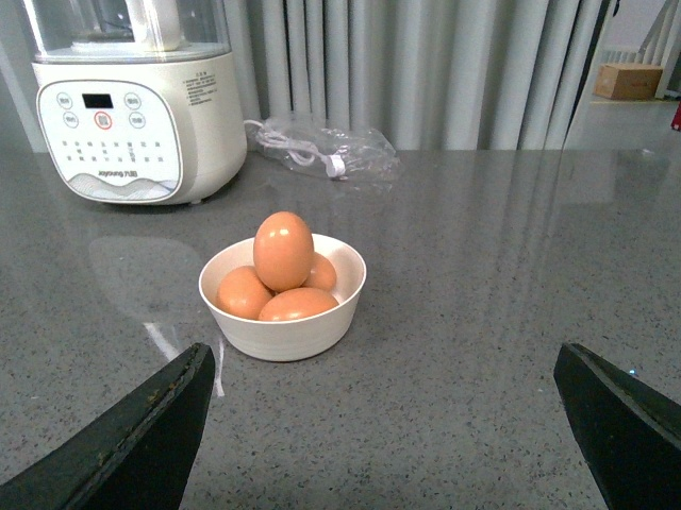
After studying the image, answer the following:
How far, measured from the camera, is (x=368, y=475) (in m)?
0.22

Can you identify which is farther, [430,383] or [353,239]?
[353,239]

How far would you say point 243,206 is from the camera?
521 millimetres

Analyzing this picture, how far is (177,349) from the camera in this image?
30.1 cm

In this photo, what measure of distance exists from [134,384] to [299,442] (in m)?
0.12

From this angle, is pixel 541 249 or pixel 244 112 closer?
pixel 541 249

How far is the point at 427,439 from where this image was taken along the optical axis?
235mm

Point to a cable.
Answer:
(336,166)

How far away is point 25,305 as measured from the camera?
349mm

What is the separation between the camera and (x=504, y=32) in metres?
0.65

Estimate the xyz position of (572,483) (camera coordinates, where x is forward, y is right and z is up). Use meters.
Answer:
(0.211, 0.116, -0.113)

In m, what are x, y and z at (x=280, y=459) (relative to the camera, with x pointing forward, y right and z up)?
(0.226, -0.033, -0.107)

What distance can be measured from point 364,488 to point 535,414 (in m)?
0.11

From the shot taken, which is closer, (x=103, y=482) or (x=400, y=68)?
(x=103, y=482)

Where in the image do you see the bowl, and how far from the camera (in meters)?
(299, 335), 0.264 meters

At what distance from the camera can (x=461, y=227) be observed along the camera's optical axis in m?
0.47

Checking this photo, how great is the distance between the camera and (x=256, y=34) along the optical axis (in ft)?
2.11

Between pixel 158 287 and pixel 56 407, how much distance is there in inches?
5.16

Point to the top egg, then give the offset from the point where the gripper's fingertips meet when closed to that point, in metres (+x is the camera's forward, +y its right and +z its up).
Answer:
[284,250], offset (0.179, -0.045, 0.029)

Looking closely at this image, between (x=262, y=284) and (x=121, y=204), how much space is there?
12.83 inches
